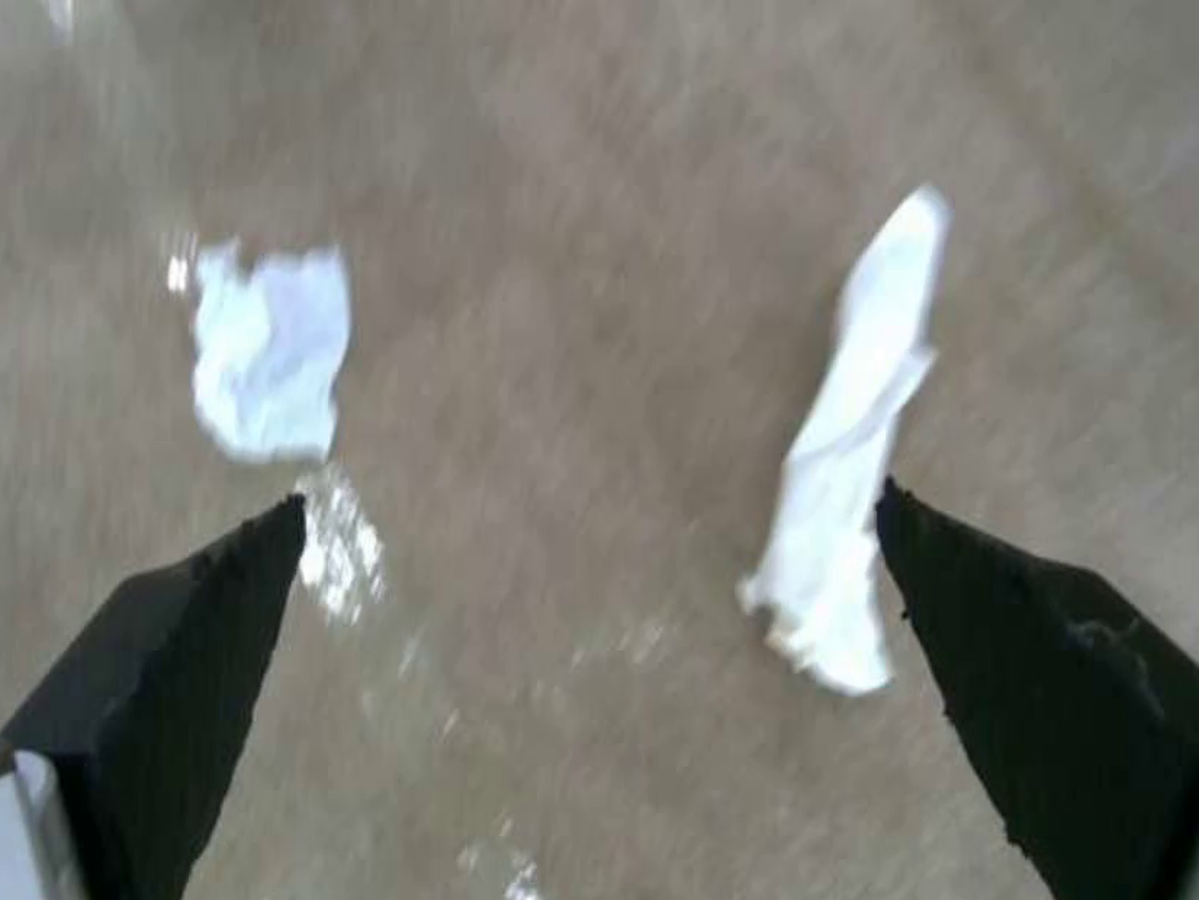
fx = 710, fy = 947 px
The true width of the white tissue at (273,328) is 8.4 centimetres.
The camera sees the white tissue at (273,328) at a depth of 41.2 centimetres.
